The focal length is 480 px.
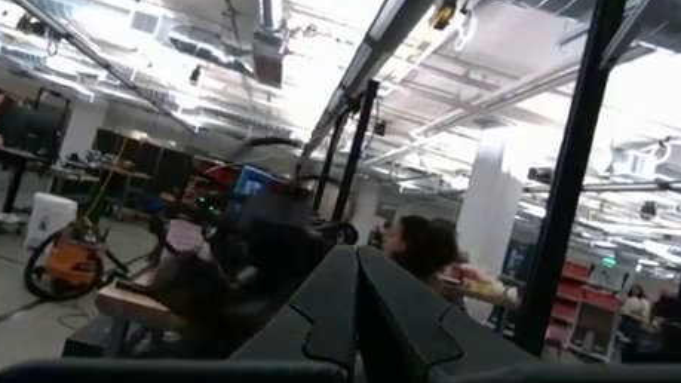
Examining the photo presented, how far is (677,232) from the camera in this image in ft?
17.411

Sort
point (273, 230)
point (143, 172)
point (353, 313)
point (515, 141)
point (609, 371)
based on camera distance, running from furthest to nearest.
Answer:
point (143, 172) > point (515, 141) > point (273, 230) > point (353, 313) > point (609, 371)

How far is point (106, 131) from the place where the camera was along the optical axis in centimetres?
559.2

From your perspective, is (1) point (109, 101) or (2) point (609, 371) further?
(1) point (109, 101)

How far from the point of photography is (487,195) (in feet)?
16.248

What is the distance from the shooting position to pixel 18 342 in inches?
116.25

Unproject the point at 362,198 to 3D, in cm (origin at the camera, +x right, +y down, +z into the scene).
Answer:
(25.1, 7.5, 567.3)

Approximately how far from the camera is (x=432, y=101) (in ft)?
18.006

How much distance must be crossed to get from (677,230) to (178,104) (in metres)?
5.788

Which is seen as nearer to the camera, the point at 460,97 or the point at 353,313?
the point at 353,313

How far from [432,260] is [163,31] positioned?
4.438 m

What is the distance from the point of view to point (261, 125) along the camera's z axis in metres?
5.745

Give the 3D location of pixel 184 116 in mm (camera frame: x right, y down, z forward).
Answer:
(-1895, -910, 5719)

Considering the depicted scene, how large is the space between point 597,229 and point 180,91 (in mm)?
5026

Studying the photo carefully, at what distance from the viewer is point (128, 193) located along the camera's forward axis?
17.630 feet

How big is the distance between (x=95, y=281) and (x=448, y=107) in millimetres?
4039

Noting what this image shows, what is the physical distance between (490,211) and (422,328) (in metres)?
5.057

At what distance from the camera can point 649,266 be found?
5.325 meters

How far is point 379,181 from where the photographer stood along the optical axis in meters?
5.690

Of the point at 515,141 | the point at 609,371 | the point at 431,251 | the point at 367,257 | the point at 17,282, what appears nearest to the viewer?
the point at 609,371

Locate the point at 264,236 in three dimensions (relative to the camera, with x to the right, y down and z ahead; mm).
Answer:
(-67, 39, 420)

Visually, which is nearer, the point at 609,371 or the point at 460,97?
the point at 609,371

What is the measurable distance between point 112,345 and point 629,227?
5.383 m
